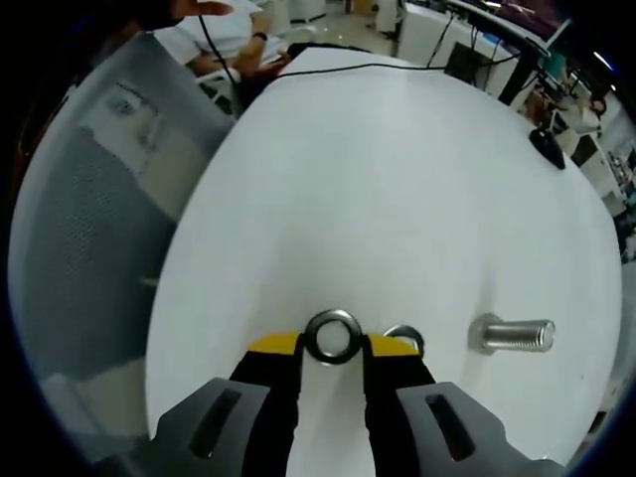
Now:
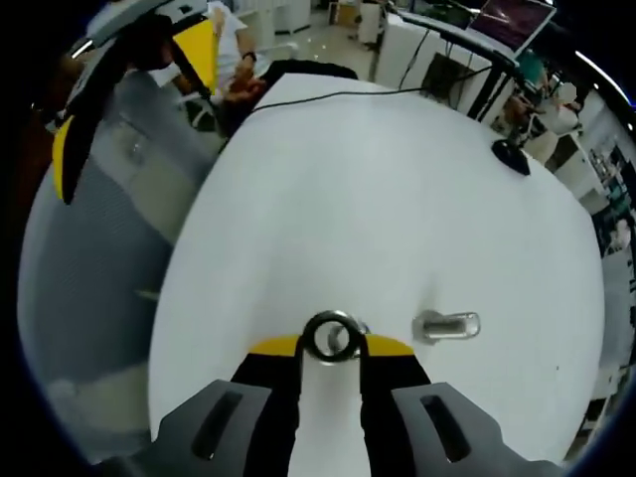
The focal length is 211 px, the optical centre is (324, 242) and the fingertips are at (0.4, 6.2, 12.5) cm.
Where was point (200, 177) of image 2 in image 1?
[213, 152]
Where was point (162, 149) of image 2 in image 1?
[171, 121]
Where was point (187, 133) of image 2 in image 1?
[200, 102]
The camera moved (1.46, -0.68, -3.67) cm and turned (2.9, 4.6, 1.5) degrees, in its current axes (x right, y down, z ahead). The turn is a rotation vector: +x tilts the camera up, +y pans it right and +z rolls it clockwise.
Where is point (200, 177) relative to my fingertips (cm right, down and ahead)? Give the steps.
Match in image 1: (213, 152)
Lens distortion: too large to triangulate
Estimated depth ≈ 23.5 cm
Right of the camera ≈ -16.5 cm
Down from the camera ≈ -8.7 cm
Offset = (right, down, depth) - fingertips = (-16.5, -8.7, 23.5) - (0.4, 6.2, 12.5) = (-16.9, -14.9, 11.0) cm
Between the fingers? no
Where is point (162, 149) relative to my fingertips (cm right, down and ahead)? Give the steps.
Match in image 1: (171, 121)
Lens distortion: too large to triangulate
Estimated depth ≈ 17.2 cm
Right of the camera ≈ -18.8 cm
Down from the camera ≈ -10.8 cm
Offset = (right, down, depth) - fingertips = (-18.8, -10.8, 17.2) - (0.4, 6.2, 12.5) = (-19.2, -17.0, 4.7) cm
Between the fingers? no
